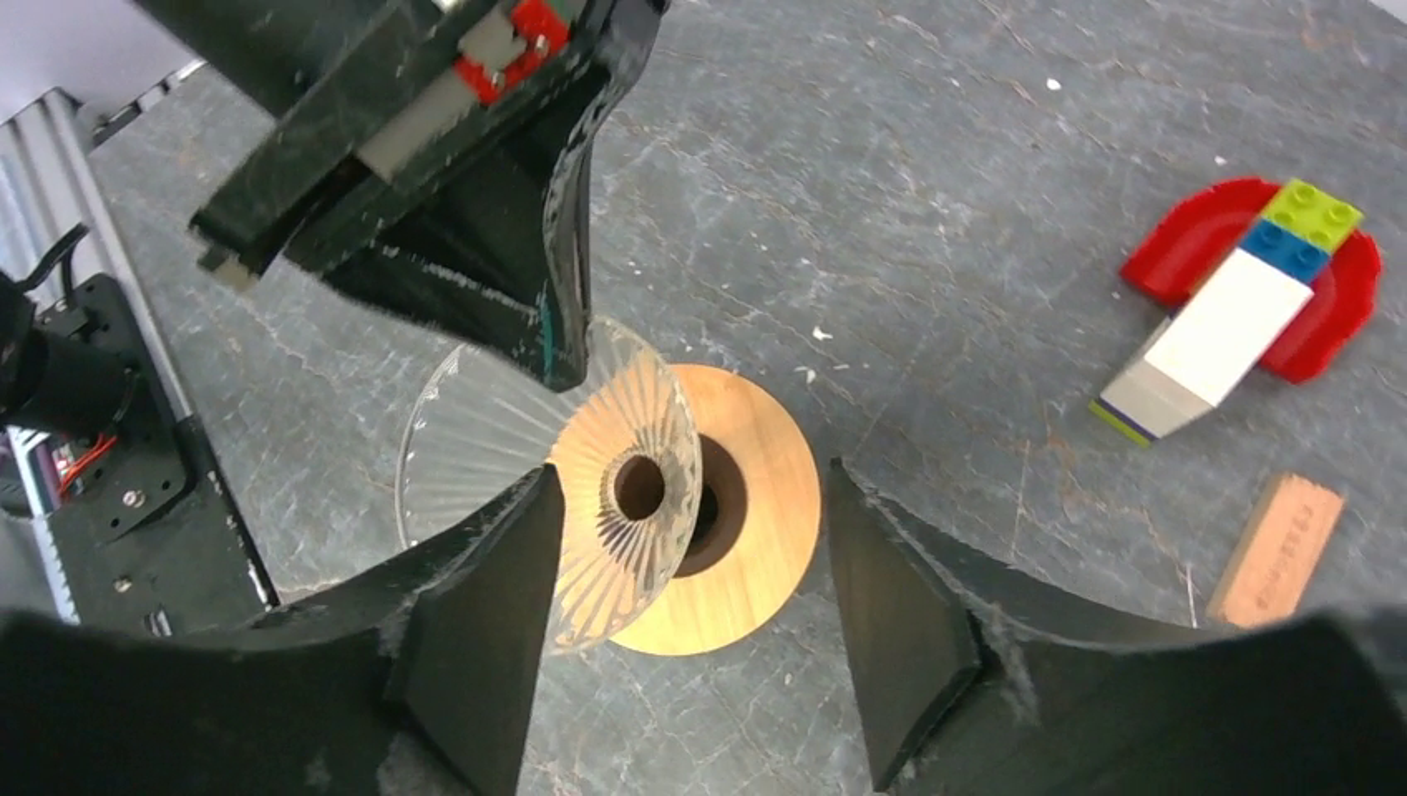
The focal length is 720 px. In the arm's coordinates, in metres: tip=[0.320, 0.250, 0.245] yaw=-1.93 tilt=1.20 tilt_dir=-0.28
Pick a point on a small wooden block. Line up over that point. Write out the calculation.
Small wooden block: pixel (1268, 572)
Where the gripper would land: (764, 549)
Error right in the image ≈ 0.216 m
Error up in the image ≈ -0.006 m
Image right, in the arm's axes = (cos(yaw), sin(yaw)) = (cos(-1.93), sin(-1.93)) = (-0.352, -0.936)
Image up, in the arm's axes = (-sin(yaw), cos(yaw)) = (0.936, -0.352)
Move = error right × image right + error up × image up = 0.216 × (-0.352, -0.936) + (-0.006) × (0.936, -0.352) = (-0.082, -0.200) m
Goal = tip + move = (0.320, 0.250) + (-0.082, -0.200) = (0.238, 0.050) m
Distance to move = √((-0.082)² + (-0.200)²) = 0.216 m
Lined up to begin with (within 0.02 m)? 0.216 ≥ 0.02, so no
